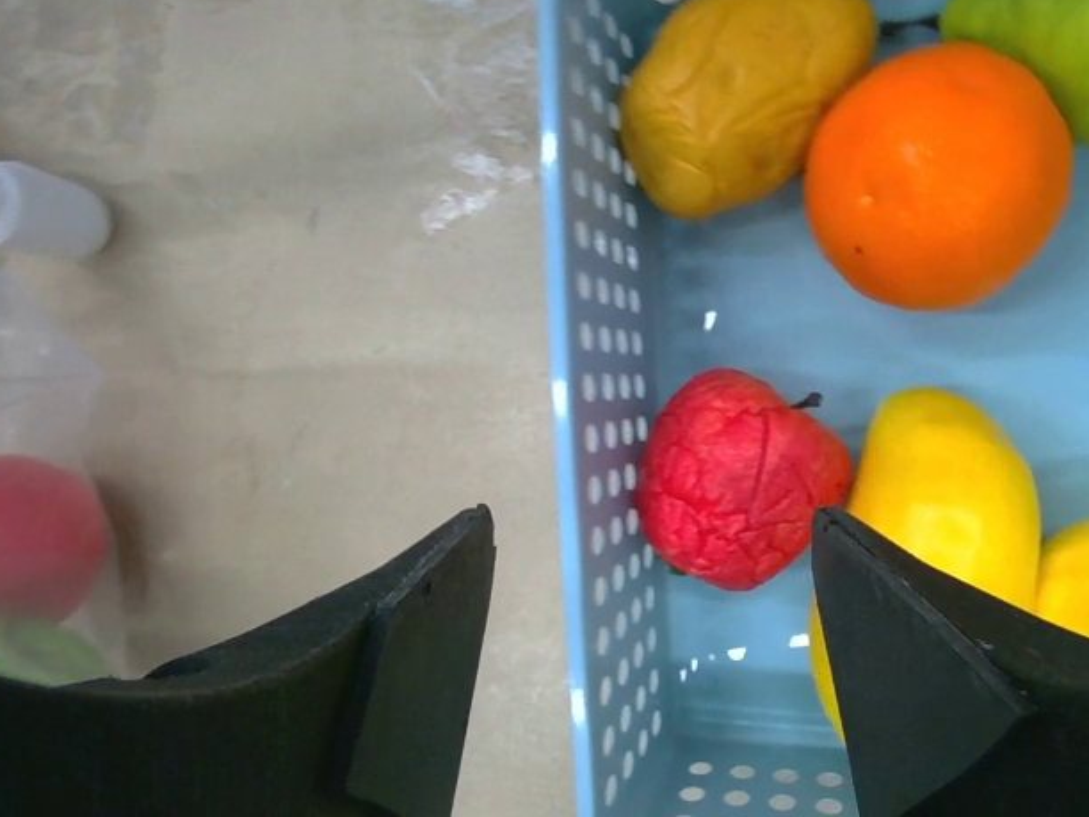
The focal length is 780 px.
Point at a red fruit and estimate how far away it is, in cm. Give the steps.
Pixel: (741, 476)
Edges: (665, 562), (794, 405)
Span in pixels = sqrt((794 - 665)^2 + (562 - 405)^2) = 203 px
True span ≈ 6.1 cm
Depth = focal length * true span / span in pixels = 780 * 6.1 / 203 = 23.4 cm
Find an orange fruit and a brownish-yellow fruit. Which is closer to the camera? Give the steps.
Orange fruit: pixel (933, 173), depth ≈ 20.1 cm
Brownish-yellow fruit: pixel (746, 77), depth ≈ 22.4 cm
Depths: 20.1 < 22.4
Closer: orange fruit
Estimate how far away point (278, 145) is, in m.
0.327
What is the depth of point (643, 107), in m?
0.236
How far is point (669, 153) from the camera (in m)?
0.235
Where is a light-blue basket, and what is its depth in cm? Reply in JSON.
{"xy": [605, 319], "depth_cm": 23.6}
